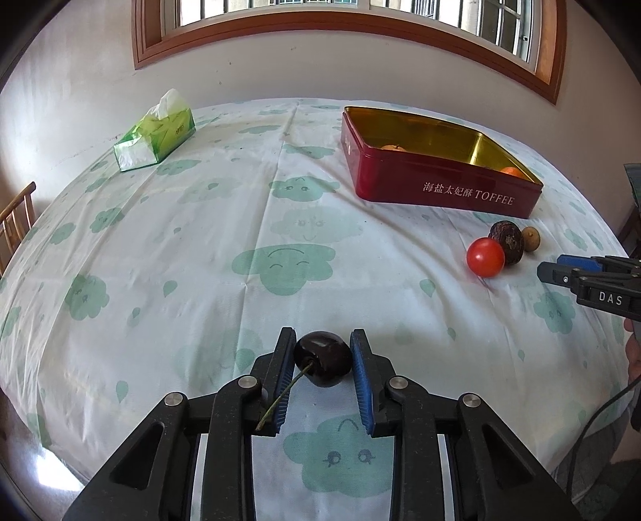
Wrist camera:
Input: Which is farther from the spot the photo was taken from, the spot at pixel (352, 157) or the white tablecloth at (200, 249)?
Output: Depth comparison of the spot at pixel (352, 157) and the white tablecloth at (200, 249): the farther is the spot at pixel (352, 157).
Input: is the spot at pixel (381, 399) more distant from the lens than the green tissue pack at (154, 134)
Answer yes or no.
Output: No.
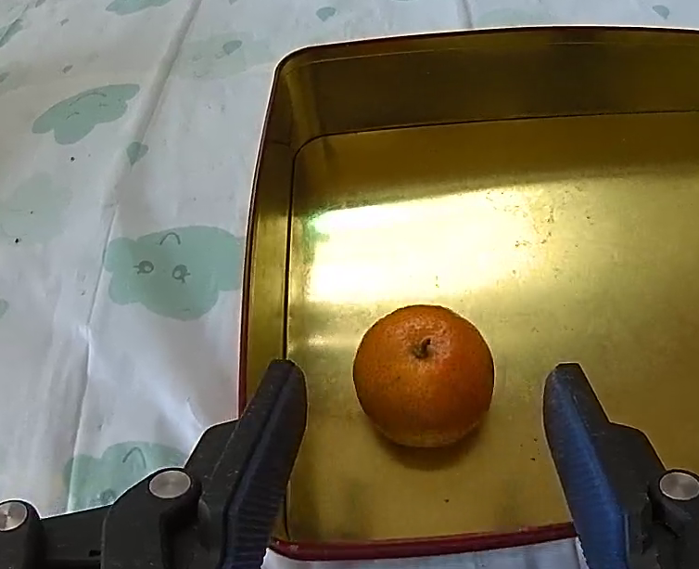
Input: Which is farther from the spot the photo was taken from, the orange at (425, 375) or the table at (49, 174)?
Output: Depth comparison of the orange at (425, 375) and the table at (49, 174): the farther is the table.
Input: is the gold tray at (513, 81) more distant from the lens than the spot at pixel (191, 65)
Answer yes or no.
Output: No.
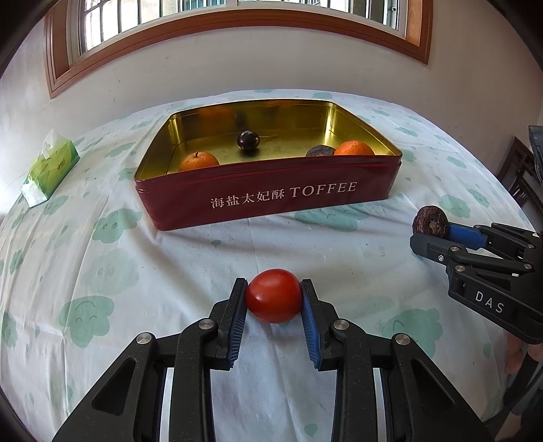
Input: Which is farther from the spot the photo was taken from, the spot at pixel (342, 60) or the smooth red tomato at (273, 295)?
Output: Depth comparison of the spot at pixel (342, 60) and the smooth red tomato at (273, 295): the farther is the spot at pixel (342, 60).
Input: is the spot at pixel (394, 298) more distant from the lens than the spot at pixel (296, 124)
Answer yes or no.
Output: No.
